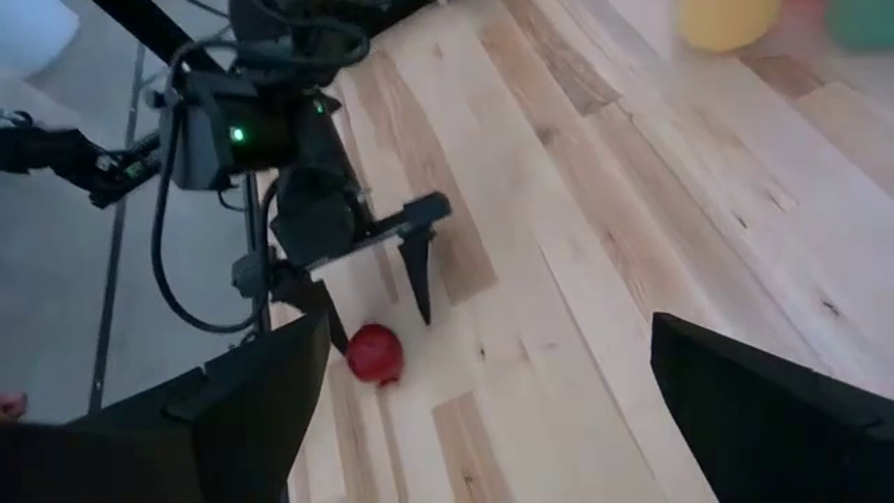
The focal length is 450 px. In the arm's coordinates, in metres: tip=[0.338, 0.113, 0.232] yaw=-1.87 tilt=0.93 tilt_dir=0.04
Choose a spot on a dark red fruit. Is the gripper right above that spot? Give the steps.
Dark red fruit: at (373, 347)
Where the gripper would land: (608, 437)
Offset right in the picture ~ -0.165 m
Offset up in the picture ~ 0.070 m
Picture right, in the arm's axes = (cos(yaw), sin(yaw)) = (cos(-1.87), sin(-1.87)) = (-0.295, -0.956)
Picture up, in the arm's axes = (-sin(yaw), cos(yaw)) = (0.956, -0.295)
Move = offset right * picture right + offset up * picture up = -0.165 * (-0.295, -0.956) + 0.070 * (0.956, -0.295) = (0.116, 0.137) m
New position = tip + move = (0.338, 0.113) + (0.116, 0.137) = (0.454, 0.250) m
Distance to move = sqrt(0.116**2 + 0.137**2) = 0.180 m
Lined up (within 0.02 m)? 0.180 >= 0.02, so no
